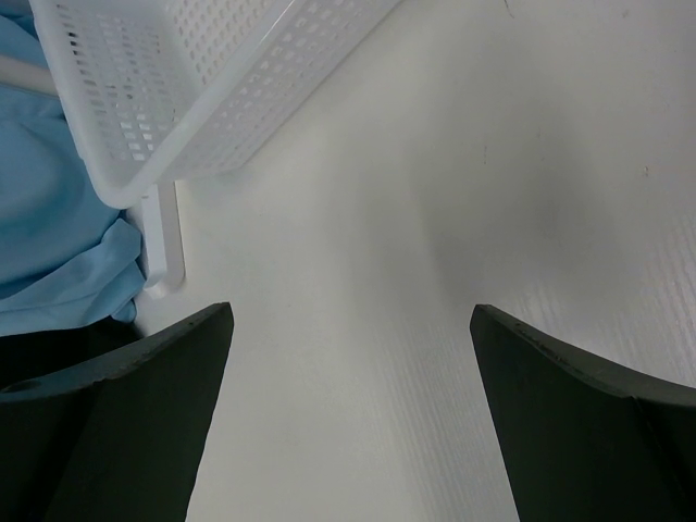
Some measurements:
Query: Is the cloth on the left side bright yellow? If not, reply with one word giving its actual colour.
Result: Blue
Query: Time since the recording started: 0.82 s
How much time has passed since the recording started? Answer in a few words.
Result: 0.82 seconds
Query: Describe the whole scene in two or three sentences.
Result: Two dark gripper fingers reach in from the lower corners over a mostly bare, pale surface. A plastic basket with small holes is at the upper left, with some folded or crumpled fabric beside it.
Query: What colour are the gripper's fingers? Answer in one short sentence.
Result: The gripper's fingers are black.
Query: Work out whether the spot at (639, 423) or the spot at (459, 69) is the more distant one.
Result: The spot at (459, 69).
Query: For this photo, is the spot at (168, 119) or the spot at (463, 246) closer to the camera?
Result: The spot at (463, 246).
